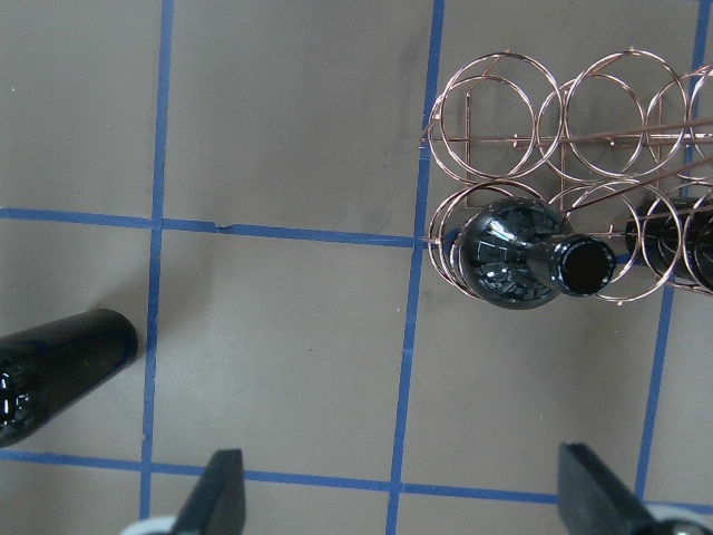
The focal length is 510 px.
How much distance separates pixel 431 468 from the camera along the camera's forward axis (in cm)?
50.2

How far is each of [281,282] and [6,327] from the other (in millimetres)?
271

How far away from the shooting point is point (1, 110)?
0.473 metres

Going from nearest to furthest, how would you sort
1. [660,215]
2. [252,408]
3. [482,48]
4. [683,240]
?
[683,240], [660,215], [482,48], [252,408]

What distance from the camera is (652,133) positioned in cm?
46.8

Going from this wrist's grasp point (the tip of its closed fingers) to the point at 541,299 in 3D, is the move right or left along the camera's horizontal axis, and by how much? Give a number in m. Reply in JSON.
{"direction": "right", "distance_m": 0.099}

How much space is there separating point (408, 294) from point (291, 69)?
233mm

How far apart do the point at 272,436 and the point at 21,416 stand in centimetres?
22.5

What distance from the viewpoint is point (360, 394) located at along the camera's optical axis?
1.626 feet

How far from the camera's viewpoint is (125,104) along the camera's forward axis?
1.545 ft

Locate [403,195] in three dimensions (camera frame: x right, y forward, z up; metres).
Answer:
(0.038, 0.477, 0.064)

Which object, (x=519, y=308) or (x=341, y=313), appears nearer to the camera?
(x=519, y=308)

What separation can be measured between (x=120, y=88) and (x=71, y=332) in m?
0.223

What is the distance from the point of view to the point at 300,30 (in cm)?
46.3

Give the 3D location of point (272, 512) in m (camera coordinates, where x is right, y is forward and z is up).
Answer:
(-0.089, 0.508, -0.245)

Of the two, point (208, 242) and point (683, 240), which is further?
point (208, 242)

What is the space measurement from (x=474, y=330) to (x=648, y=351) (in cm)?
16.8

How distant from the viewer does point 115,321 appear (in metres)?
0.469

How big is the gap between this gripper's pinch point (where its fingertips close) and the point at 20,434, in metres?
0.300

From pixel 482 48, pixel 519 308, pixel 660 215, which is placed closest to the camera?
pixel 519 308

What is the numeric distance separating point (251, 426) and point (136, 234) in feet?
0.699

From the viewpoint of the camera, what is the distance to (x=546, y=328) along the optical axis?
48.8 centimetres

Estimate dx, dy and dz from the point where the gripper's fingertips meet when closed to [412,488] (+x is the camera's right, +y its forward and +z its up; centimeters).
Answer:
(3.8, 34.5, -16.0)

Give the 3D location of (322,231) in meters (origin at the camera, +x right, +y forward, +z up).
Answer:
(-0.038, 0.481, 0.031)

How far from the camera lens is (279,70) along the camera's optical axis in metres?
0.467

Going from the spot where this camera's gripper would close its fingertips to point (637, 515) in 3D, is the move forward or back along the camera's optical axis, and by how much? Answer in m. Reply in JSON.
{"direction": "back", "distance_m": 0.050}

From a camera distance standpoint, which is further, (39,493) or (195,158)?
(39,493)
